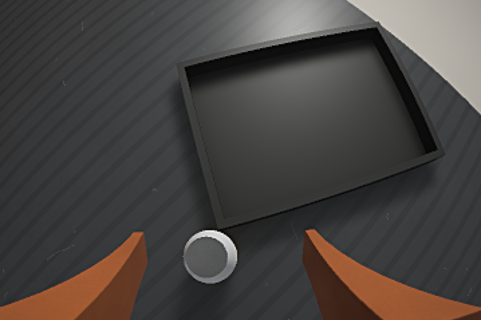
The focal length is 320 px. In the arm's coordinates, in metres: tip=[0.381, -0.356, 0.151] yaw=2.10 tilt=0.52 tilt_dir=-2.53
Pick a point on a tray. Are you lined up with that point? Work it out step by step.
Tray: at (303, 121)
Spot straight below the gripper: (231, 249)
Error right in the picture ~ 0.078 m
Error up in the picture ~ 0.134 m
Picture right, in the arm's axes = (cos(yaw), sin(yaw)) = (cos(2.10), sin(2.10)) = (-0.505, 0.863)
Picture up, in the arm's axes = (-sin(yaw), cos(yaw)) = (-0.863, -0.505)
Move = error right * picture right + error up * picture up = 0.078 * (-0.505, 0.863) + 0.134 * (-0.863, -0.505) = (-0.155, 0.000) m
New position = tip + move = (0.381, -0.356) + (-0.155, 0.000) = (0.226, -0.356) m
Distance to move = sqrt((-0.155)**2 + 0.000**2) = 0.155 m
Lined up (within 0.02 m)? 0.155 >= 0.02, so no
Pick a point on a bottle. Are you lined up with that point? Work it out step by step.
Bottle: at (209, 256)
Spot straight below the gripper: (231, 249)
Error right in the picture ~ -0.016 m
Error up in the picture ~ -0.005 m
Picture right, in the arm's axes = (cos(yaw), sin(yaw)) = (cos(2.10), sin(2.10)) = (-0.505, 0.863)
Picture up, in the arm's axes = (-sin(yaw), cos(yaw)) = (-0.863, -0.505)
Move = error right * picture right + error up * picture up = -0.016 * (-0.505, 0.863) + (-0.005) * (-0.863, -0.505) = (0.012, -0.011) m
New position = tip + move = (0.381, -0.356) + (0.012, -0.011) = (0.393, -0.367) m
Distance to move = sqrt(0.012**2 + (-0.011)**2) = 0.016 m
Lined up (within 0.02 m)? 0.016 < 0.02, so yes
